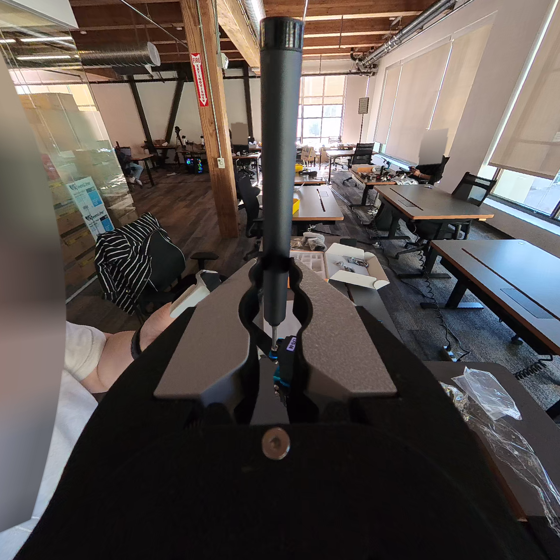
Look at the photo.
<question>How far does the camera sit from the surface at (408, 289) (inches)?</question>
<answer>99.8 inches</answer>
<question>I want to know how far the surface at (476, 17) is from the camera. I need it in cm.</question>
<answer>385.2 centimeters</answer>
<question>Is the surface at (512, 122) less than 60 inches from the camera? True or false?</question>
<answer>false</answer>
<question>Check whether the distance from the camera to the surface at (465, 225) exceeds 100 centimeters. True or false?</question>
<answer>true</answer>
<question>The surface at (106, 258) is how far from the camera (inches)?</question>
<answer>56.7 inches</answer>
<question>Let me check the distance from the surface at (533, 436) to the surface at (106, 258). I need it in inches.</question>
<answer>74.0 inches</answer>
